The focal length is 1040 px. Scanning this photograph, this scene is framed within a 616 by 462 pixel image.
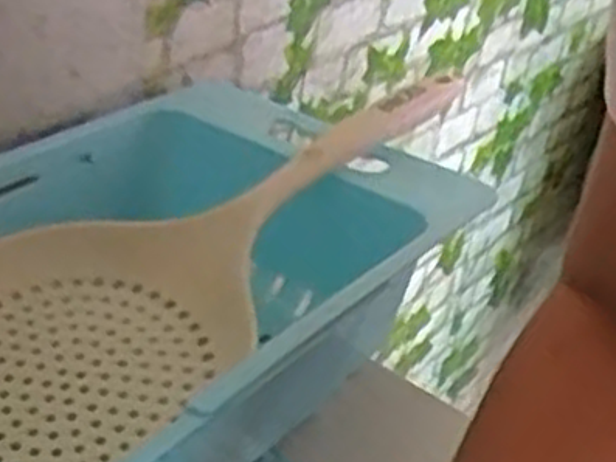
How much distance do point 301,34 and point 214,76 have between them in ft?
0.276

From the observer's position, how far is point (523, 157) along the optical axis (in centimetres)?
107.7

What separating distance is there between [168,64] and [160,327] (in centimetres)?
18.2

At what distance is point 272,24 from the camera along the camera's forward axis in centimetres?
63.2

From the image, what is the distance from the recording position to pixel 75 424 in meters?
0.409

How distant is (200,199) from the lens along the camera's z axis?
58.2 cm

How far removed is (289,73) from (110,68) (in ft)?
0.544

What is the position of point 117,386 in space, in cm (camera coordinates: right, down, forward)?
(-7.9, 6.5, 42.3)

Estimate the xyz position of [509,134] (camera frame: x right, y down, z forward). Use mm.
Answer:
(193, -93, 1025)

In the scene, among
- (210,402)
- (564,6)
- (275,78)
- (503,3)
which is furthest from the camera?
(564,6)

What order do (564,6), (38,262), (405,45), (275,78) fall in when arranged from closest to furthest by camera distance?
(38,262), (275,78), (405,45), (564,6)

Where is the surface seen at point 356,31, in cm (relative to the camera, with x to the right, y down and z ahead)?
(3.2, -13.7, 72.0)

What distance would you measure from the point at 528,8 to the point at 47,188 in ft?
1.866

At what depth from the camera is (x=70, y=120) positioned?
52.0 centimetres

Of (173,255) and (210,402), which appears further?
(173,255)

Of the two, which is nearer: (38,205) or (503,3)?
(38,205)

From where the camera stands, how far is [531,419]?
36.1 cm

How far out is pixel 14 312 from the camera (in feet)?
1.487

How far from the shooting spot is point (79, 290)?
0.464 m

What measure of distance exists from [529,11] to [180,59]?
458 mm

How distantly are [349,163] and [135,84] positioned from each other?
13.0 cm

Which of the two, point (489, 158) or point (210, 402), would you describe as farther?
point (489, 158)

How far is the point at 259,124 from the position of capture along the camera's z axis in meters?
0.671
